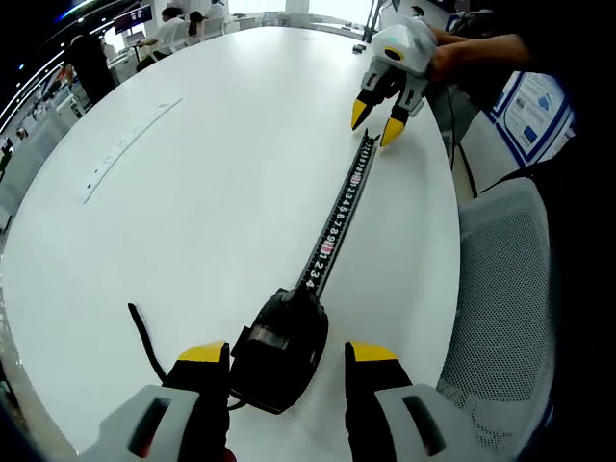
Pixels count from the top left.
<question>I want to know how far pixel (223,112) is from the camera. Measure in inches. Format: JSON</question>
<answer>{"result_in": 11.4}</answer>
<question>From the camera's viewpoint, is pixel (226,206) closer in than pixel (339,392)? Format: JSON</question>
<answer>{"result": false}</answer>
<question>Give me the direct distance from pixel (418,104) to pixel (351,335). Measure in inches. Format: JSON</question>
<answer>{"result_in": 12.2}</answer>
